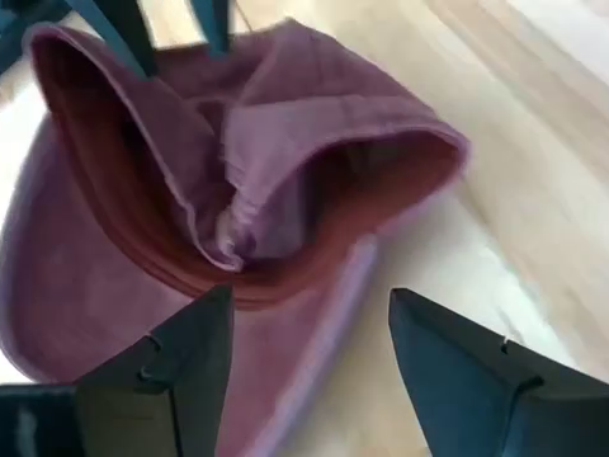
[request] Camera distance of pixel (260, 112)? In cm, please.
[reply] 15.4 cm
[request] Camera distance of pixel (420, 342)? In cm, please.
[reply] 9.0 cm
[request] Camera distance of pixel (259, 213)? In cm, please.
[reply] 14.8 cm
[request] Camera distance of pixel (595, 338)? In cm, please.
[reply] 14.2 cm
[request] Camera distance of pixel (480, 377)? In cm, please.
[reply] 7.0 cm
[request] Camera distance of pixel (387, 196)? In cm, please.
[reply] 15.5 cm
